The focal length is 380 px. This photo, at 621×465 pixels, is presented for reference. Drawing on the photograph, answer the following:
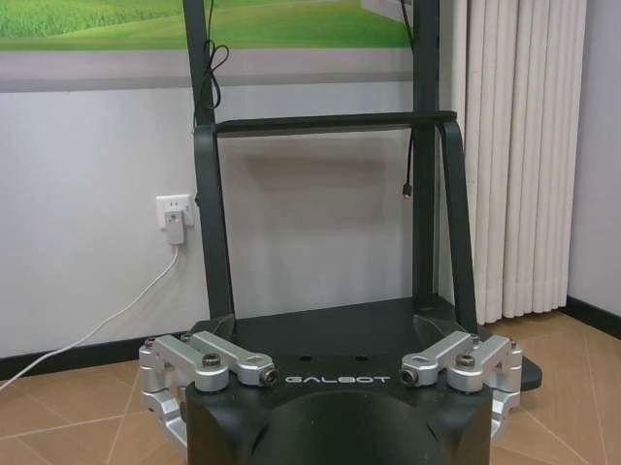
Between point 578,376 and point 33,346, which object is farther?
point 33,346

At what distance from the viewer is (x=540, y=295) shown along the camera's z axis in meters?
1.074

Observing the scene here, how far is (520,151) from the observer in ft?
3.202

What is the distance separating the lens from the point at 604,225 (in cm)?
99.5

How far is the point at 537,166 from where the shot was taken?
3.253ft

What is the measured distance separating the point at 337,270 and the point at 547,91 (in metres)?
0.721

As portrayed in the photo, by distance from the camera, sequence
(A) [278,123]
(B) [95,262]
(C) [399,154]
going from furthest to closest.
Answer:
1. (C) [399,154]
2. (B) [95,262]
3. (A) [278,123]

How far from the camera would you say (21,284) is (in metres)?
0.922

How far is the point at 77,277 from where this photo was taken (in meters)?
0.947

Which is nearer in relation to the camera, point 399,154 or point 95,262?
point 95,262

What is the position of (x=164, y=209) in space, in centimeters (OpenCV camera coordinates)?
(-35.2, -6.5, 95.0)

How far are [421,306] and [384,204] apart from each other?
0.301 metres

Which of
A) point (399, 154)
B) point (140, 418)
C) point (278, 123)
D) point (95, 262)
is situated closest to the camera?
point (278, 123)

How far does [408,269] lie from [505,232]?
11.22 inches

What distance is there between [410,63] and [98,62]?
778 millimetres

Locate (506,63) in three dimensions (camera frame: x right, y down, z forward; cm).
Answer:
(49.3, -42.3, 91.8)

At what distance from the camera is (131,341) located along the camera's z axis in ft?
3.303

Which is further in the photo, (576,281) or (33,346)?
(576,281)

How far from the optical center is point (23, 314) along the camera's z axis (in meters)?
0.938

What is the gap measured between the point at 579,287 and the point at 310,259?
2.571 ft

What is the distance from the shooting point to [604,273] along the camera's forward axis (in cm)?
100.8

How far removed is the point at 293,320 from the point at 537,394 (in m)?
0.577

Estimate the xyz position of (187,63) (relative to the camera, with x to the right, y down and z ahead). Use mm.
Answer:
(-279, -410, 896)
